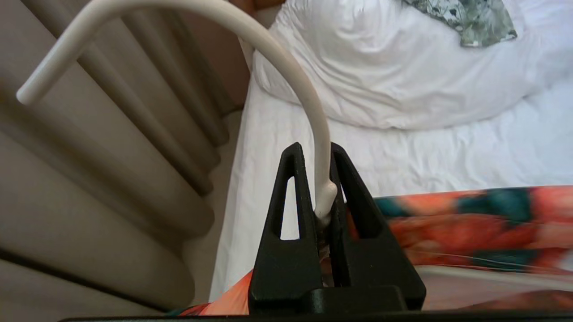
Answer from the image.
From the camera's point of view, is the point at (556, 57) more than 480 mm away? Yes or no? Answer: Yes
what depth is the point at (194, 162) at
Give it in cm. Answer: 190.6 cm
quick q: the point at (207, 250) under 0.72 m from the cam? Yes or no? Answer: No
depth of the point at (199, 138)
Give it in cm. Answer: 190.7 cm
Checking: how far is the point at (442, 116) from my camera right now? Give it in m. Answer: 0.918 m
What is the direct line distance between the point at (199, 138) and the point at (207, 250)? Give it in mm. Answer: 710 mm
